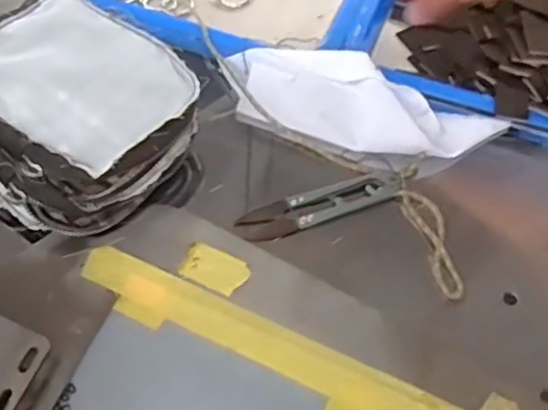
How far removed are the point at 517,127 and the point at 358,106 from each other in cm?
10.4

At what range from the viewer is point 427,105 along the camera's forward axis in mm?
433

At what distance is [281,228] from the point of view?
39.3cm

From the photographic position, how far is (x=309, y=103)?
43.2cm

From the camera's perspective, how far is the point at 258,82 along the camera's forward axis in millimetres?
437

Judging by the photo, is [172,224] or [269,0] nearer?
[172,224]

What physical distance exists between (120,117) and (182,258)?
9.5 cm

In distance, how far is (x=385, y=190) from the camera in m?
0.408

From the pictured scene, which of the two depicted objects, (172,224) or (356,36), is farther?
(356,36)

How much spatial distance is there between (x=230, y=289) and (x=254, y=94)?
143 mm

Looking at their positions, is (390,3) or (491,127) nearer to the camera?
(491,127)

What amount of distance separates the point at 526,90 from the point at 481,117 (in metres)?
0.038

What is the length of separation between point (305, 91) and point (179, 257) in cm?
14.7

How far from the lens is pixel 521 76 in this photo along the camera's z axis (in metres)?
0.453

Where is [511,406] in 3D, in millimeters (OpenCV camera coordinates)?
(120, 104, 346)

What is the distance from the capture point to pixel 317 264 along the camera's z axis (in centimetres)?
38.3

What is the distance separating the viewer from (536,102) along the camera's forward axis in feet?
1.456

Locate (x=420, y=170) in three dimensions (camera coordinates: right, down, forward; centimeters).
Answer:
(9.4, -2.3, 43.1)

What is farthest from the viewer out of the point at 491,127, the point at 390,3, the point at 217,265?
the point at 390,3

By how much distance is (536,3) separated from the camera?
483 millimetres

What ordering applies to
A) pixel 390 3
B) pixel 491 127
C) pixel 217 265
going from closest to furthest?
1. pixel 217 265
2. pixel 491 127
3. pixel 390 3

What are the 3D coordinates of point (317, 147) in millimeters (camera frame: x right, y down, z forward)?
(27, -38, 425)

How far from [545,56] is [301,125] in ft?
0.566
